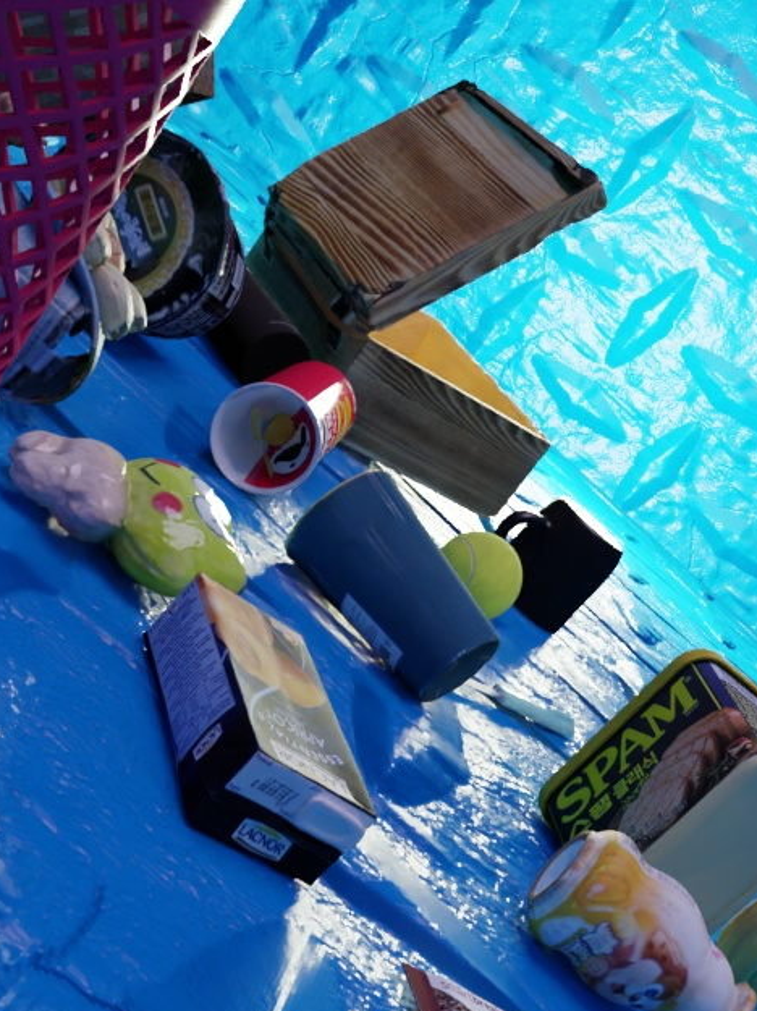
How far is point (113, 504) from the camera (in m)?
0.645
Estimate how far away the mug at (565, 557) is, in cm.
129.2
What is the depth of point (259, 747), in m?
0.559
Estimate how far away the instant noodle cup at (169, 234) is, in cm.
100.4
